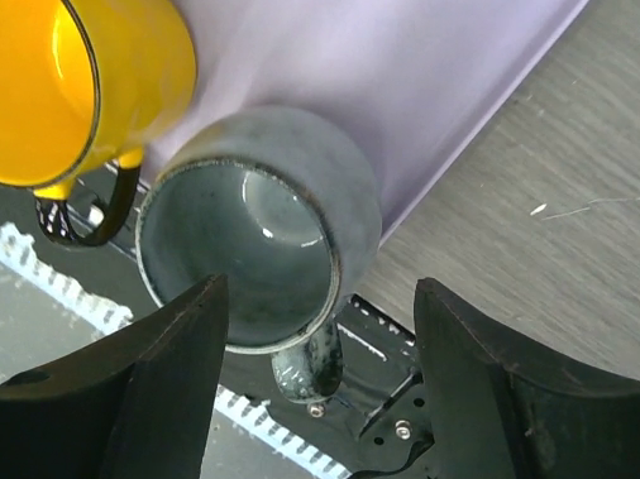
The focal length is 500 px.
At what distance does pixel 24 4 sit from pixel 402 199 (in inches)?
7.51

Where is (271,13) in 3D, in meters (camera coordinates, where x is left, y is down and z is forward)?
(0.023, -0.105, 0.228)

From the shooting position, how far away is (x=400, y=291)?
0.892ft

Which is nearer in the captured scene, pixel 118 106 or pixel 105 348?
pixel 105 348

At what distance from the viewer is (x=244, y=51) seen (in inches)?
9.34

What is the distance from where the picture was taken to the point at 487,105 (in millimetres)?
219

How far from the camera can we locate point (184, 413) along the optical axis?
10.5cm

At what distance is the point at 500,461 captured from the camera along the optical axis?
0.075 meters

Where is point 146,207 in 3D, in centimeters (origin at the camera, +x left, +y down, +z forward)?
(6.3, -1.2, 18.1)

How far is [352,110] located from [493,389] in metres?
0.181

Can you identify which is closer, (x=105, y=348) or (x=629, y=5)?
(x=105, y=348)

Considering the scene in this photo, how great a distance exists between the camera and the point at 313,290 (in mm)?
226

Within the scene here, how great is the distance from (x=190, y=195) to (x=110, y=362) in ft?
0.474

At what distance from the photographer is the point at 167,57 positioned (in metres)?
0.210

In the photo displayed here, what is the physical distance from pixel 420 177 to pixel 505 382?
17.5 centimetres

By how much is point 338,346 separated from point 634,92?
0.177 meters

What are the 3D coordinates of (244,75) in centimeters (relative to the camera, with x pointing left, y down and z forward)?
(3.7, -8.1, 24.2)

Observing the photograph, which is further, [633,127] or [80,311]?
[80,311]

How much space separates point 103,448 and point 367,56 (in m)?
0.200

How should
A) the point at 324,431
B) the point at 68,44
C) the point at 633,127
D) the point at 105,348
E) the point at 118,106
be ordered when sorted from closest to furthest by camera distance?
the point at 105,348, the point at 118,106, the point at 633,127, the point at 68,44, the point at 324,431

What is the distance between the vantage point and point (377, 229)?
0.207 m

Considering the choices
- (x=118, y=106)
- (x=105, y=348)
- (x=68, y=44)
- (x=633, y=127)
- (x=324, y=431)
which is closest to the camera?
(x=105, y=348)

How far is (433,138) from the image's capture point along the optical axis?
9.16 inches
